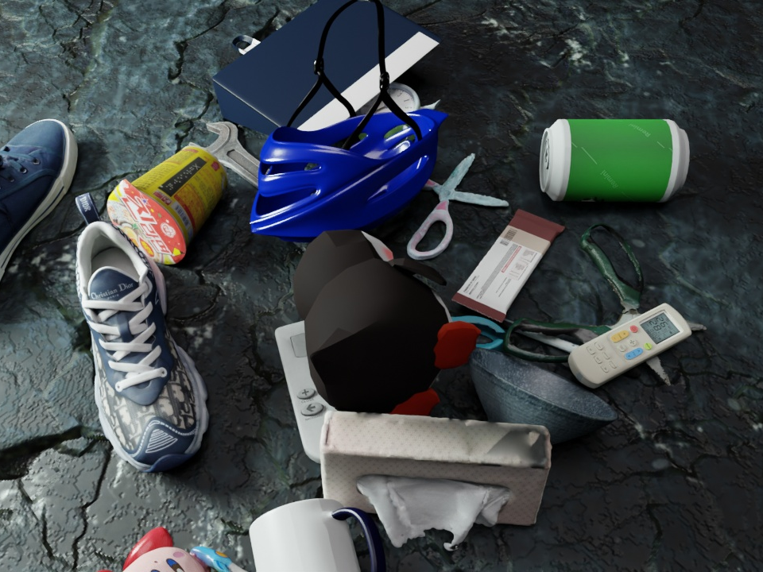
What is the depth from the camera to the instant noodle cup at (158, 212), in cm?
80.8
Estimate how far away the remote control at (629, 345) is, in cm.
67.3
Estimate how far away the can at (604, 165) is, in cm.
78.8
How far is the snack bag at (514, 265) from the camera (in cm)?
75.9
